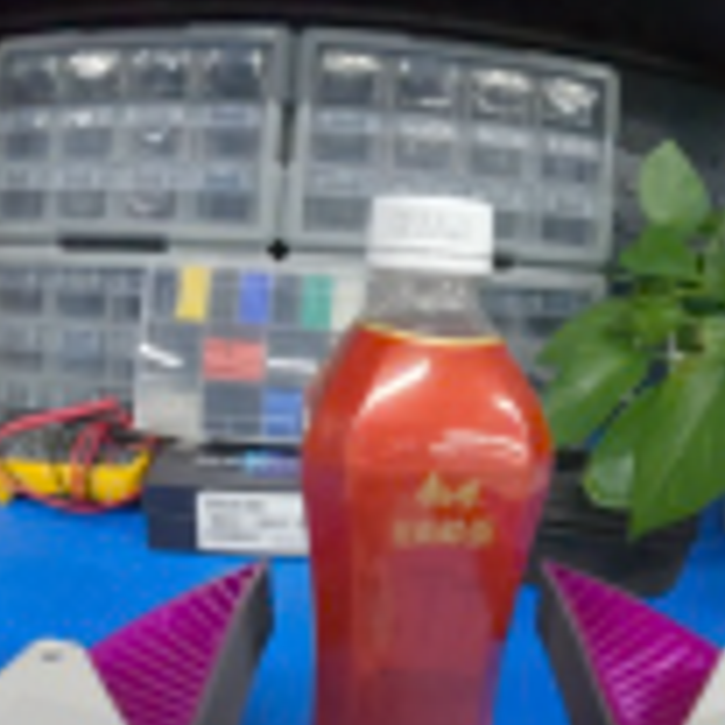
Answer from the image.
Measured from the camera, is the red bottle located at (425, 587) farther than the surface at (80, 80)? No
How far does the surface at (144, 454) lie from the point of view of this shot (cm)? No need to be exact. 45 centimeters
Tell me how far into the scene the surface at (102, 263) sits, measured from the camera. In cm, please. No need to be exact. 48 centimeters
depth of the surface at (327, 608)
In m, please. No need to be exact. 0.14 meters
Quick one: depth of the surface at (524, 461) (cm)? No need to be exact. 13 centimeters
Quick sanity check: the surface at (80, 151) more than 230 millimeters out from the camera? Yes
